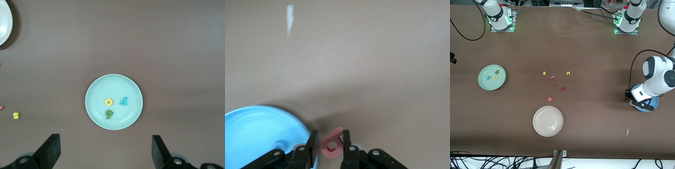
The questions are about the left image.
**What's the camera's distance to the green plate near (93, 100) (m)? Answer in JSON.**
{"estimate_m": 0.561}

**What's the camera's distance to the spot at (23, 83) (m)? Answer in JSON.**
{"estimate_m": 0.580}

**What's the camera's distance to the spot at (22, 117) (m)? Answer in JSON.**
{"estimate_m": 0.603}

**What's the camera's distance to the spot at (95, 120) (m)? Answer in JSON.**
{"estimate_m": 0.563}

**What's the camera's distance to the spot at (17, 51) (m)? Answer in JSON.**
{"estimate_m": 0.560}

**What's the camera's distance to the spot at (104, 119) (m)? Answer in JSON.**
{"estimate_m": 0.570}

